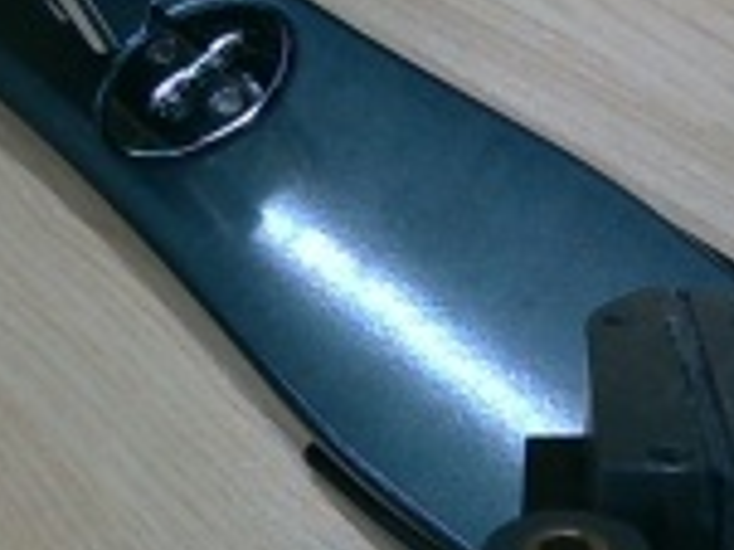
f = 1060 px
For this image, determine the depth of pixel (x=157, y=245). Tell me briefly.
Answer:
Roughly 0.146 m.
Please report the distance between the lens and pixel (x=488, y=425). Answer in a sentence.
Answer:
The camera is 0.113 m from pixel (x=488, y=425).
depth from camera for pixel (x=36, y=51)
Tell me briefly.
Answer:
Maybe 0.160 m.
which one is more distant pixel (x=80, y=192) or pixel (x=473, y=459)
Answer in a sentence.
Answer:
Pixel (x=80, y=192) is deeper.
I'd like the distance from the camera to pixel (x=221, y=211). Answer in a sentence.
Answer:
The depth is 0.144 m.
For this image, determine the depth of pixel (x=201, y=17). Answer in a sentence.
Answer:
I'd say 0.150 m.
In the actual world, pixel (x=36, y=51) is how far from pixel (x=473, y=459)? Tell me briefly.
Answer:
Somewhere around 0.091 m.
